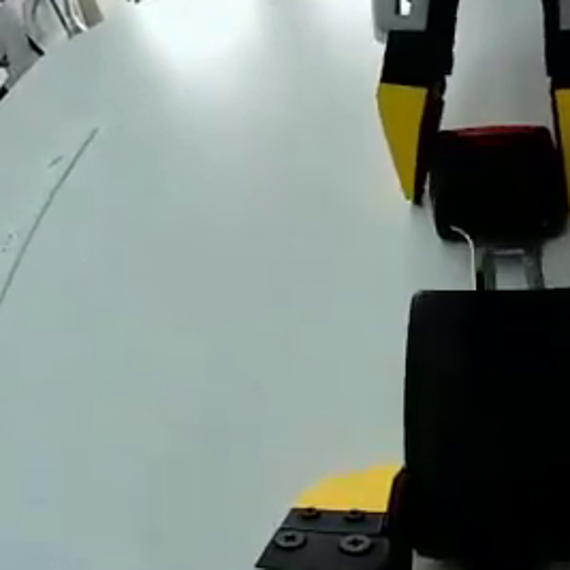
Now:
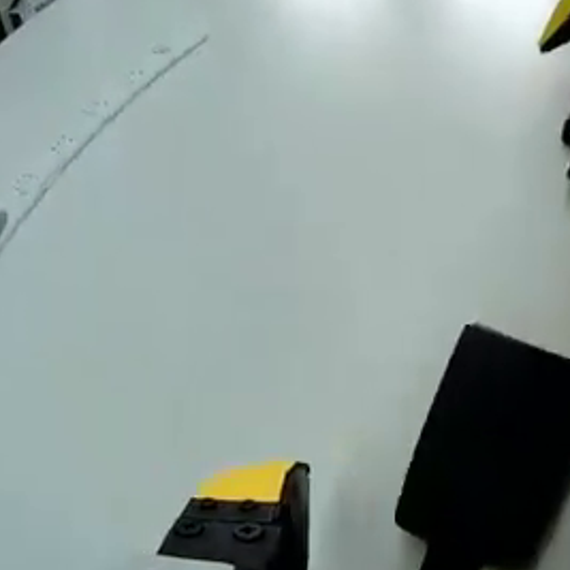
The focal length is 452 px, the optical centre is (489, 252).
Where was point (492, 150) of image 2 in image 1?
hidden
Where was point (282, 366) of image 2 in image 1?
[250, 422]
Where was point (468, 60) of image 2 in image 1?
[348, 51]
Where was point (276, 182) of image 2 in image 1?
[190, 237]
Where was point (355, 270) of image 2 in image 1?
[292, 293]
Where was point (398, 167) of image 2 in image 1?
[306, 175]
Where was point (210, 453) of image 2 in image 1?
[212, 543]
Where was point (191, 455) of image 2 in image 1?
[195, 552]
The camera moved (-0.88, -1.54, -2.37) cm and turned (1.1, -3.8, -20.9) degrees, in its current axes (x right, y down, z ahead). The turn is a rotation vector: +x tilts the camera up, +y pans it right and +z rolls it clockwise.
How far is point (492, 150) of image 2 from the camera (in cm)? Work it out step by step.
Match in image 1: hidden, so can't triangulate
Estimated depth ≈ 25.6 cm
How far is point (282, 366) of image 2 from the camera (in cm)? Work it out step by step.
Match in image 1: (250, 422)
Lens distortion: too large to triangulate
Estimated depth ≈ 16.5 cm
